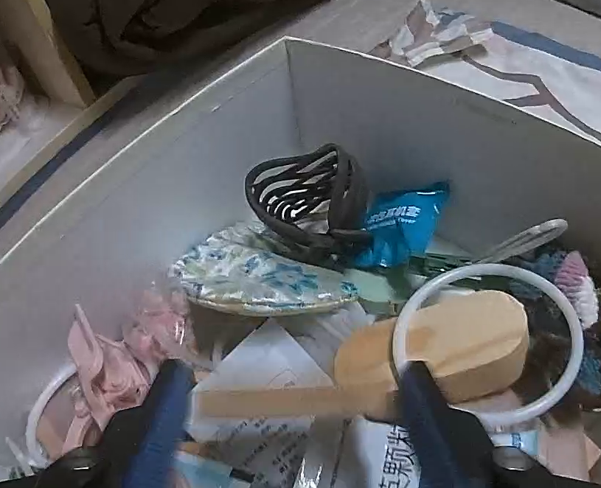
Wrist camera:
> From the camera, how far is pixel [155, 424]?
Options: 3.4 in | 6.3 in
3.4 in
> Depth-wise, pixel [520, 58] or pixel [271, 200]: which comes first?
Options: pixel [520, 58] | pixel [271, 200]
pixel [271, 200]
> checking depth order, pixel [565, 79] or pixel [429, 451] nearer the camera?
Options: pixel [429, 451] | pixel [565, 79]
pixel [429, 451]
